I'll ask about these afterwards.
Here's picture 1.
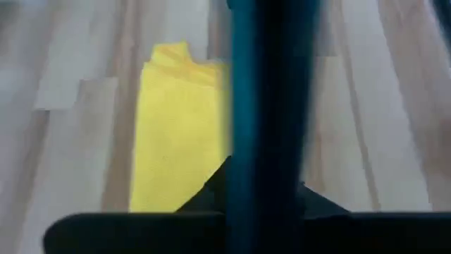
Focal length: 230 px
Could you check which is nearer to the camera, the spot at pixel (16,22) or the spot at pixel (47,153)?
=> spot at pixel (47,153)
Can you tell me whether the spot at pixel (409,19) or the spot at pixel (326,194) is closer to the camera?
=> spot at pixel (326,194)
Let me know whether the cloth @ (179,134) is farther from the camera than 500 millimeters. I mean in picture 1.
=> nope
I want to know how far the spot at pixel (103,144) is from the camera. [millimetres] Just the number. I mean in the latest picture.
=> 219
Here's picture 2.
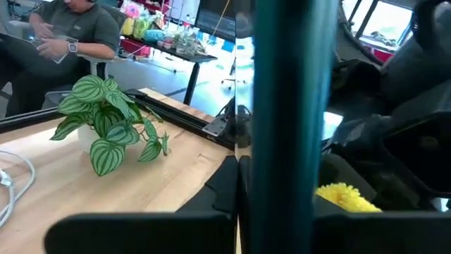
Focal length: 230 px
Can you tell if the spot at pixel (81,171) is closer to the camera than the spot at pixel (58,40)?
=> yep
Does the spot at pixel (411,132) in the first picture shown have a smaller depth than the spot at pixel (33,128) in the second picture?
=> yep
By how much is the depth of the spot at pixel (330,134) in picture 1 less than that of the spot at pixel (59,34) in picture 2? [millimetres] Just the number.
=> 1443
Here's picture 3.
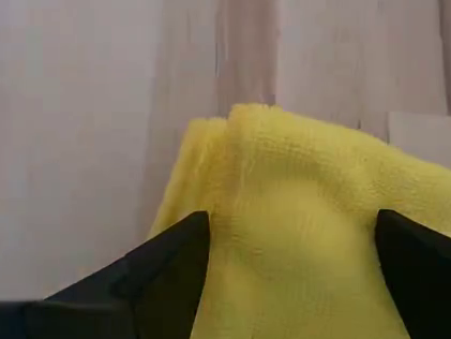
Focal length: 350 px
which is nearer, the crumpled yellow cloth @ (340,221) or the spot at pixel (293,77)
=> crumpled yellow cloth @ (340,221)
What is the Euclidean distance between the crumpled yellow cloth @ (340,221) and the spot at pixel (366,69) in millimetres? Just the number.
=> 62
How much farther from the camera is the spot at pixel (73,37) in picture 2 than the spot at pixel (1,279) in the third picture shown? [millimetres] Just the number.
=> 1578
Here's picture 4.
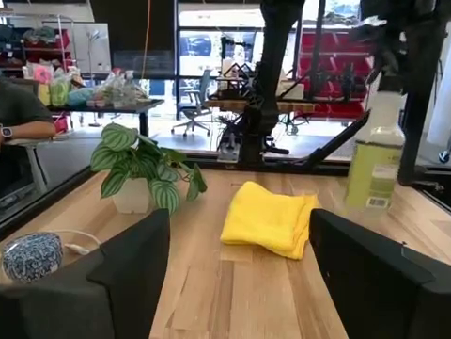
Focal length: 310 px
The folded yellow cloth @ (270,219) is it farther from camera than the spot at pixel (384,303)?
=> yep
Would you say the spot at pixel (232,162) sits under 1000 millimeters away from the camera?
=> yep
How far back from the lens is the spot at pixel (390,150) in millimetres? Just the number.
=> 442
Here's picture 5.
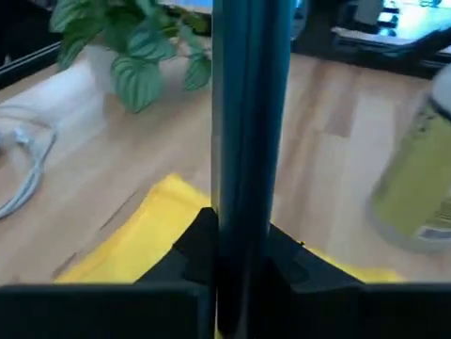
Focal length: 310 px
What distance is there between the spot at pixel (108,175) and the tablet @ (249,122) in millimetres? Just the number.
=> 260
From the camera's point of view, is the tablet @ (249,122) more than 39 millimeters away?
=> yep
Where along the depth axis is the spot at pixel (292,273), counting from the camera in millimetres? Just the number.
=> 64
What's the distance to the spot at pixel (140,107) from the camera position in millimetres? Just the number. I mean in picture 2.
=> 707
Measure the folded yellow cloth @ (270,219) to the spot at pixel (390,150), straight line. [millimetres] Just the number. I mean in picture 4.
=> 198
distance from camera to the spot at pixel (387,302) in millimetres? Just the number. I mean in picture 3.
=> 105
